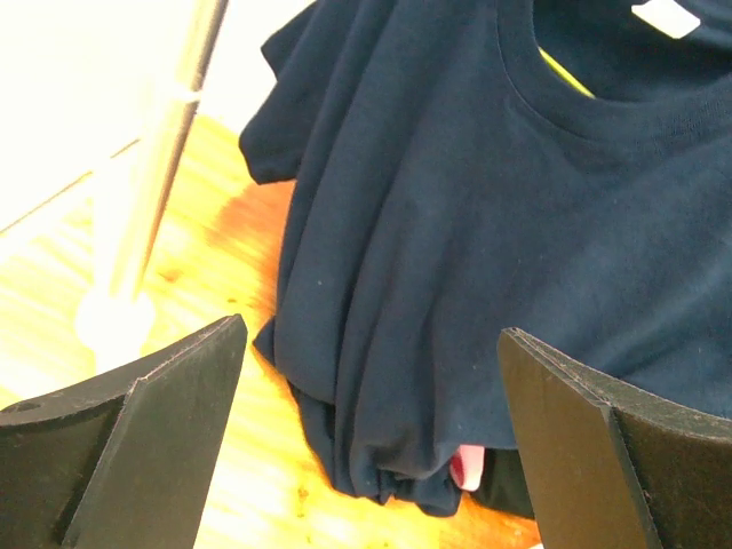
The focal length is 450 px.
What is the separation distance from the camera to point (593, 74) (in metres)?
0.26

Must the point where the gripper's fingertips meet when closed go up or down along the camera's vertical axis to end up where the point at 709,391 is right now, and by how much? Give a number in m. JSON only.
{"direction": "down", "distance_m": 0.035}

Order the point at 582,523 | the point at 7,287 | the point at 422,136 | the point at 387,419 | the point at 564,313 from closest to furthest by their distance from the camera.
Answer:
the point at 582,523
the point at 564,313
the point at 422,136
the point at 387,419
the point at 7,287

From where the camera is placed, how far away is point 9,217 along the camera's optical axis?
1.416ft

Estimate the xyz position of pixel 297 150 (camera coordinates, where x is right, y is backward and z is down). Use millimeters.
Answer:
(-70, -419, -120)

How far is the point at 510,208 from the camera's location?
0.936 ft

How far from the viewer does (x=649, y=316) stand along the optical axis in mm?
225

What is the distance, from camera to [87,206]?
45.0 cm

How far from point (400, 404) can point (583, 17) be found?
0.909 ft

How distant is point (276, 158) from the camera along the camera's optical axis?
1.410 ft

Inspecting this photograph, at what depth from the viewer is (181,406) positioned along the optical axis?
0.335ft

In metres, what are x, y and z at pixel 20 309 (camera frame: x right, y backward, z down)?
(-0.293, -0.366, 0.025)

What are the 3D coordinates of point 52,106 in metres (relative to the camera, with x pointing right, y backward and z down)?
(-0.303, -0.416, -0.162)

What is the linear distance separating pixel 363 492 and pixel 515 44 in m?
0.37

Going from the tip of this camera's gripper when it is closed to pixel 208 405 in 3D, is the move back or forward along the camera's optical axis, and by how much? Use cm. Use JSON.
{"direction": "back", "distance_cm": 3.0}

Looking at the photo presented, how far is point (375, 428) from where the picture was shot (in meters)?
0.34

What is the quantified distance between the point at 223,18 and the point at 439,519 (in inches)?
18.32

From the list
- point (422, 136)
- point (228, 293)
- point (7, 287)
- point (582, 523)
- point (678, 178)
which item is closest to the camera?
point (582, 523)

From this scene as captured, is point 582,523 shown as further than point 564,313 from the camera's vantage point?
No

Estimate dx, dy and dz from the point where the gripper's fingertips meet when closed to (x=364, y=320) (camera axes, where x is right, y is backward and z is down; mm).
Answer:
(-6, -216, 16)

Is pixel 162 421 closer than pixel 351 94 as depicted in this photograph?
Yes

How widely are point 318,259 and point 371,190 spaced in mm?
73

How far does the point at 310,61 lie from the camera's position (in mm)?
374

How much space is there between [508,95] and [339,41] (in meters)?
0.16

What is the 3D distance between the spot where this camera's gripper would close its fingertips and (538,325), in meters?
0.14

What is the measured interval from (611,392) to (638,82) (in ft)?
0.75

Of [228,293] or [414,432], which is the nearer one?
[414,432]
